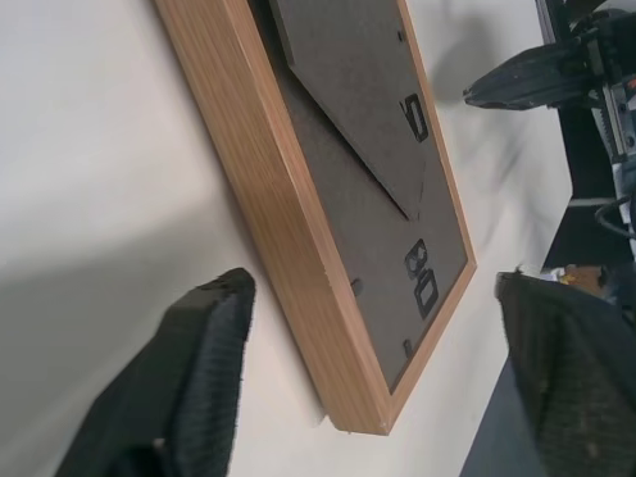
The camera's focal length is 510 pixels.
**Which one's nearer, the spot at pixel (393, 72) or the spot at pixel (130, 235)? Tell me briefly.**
The spot at pixel (130, 235), I think.

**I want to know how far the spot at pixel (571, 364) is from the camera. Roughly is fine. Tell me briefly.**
Its depth is about 3 inches.

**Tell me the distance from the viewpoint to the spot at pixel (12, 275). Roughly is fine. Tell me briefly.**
It's about 4 inches away.

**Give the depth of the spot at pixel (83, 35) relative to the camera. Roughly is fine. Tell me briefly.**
Its depth is about 4 inches.

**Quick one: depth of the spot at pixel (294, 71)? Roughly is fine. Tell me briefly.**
5 inches, roughly.

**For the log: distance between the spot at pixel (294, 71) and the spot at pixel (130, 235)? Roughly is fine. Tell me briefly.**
2 inches or so.

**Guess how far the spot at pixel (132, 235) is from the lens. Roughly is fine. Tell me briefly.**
It's 5 inches away.

